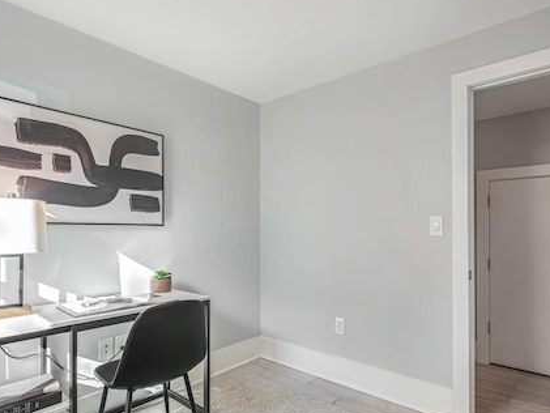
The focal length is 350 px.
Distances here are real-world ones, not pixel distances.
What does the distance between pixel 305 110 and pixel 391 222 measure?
1.22 m

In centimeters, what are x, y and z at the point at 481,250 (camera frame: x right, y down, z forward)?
(196, 42, 318)

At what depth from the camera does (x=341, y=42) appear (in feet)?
7.40

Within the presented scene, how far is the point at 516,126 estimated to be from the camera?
302cm

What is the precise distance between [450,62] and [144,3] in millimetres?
1820

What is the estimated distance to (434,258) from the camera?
7.20ft

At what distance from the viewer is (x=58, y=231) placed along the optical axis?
205 cm

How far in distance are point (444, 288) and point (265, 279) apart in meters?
1.58

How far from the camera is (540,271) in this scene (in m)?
2.83

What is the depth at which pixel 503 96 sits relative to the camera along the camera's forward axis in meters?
2.64

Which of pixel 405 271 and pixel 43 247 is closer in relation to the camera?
pixel 43 247

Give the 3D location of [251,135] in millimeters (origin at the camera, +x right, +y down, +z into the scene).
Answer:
(-201, -649, 3245)

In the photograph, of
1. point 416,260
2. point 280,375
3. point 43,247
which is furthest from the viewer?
point 280,375

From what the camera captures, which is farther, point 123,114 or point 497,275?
point 497,275

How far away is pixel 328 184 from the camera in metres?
2.80

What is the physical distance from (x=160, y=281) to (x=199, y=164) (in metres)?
0.97

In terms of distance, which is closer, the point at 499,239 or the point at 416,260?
the point at 416,260

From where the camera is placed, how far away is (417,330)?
2269mm

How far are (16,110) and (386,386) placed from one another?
2.81 meters

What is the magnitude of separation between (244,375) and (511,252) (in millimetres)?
2553

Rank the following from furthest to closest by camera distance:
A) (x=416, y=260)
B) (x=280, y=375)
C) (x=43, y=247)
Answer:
1. (x=280, y=375)
2. (x=416, y=260)
3. (x=43, y=247)

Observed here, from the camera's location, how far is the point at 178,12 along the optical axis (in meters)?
1.99

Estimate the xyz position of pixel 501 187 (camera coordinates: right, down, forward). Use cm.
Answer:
(208, -17, 309)
